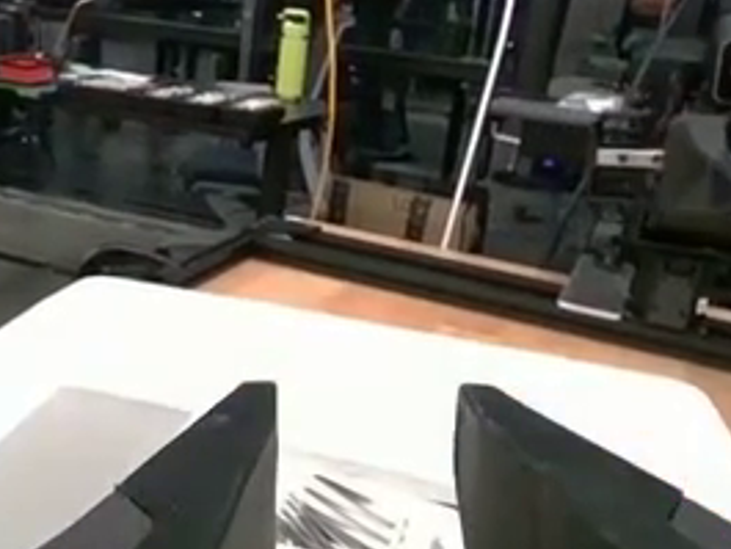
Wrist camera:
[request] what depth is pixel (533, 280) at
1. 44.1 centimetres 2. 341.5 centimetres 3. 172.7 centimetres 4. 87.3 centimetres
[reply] 4. 87.3 centimetres
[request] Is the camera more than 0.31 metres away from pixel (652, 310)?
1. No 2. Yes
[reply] 2. Yes
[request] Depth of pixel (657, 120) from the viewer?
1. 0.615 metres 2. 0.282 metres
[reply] 1. 0.615 metres
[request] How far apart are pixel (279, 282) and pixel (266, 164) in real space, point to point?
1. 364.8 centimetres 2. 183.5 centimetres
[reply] 2. 183.5 centimetres
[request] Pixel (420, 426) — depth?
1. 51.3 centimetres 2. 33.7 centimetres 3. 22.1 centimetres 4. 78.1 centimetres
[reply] 1. 51.3 centimetres
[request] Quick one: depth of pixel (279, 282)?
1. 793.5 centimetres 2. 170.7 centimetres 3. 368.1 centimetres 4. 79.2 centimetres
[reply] 4. 79.2 centimetres
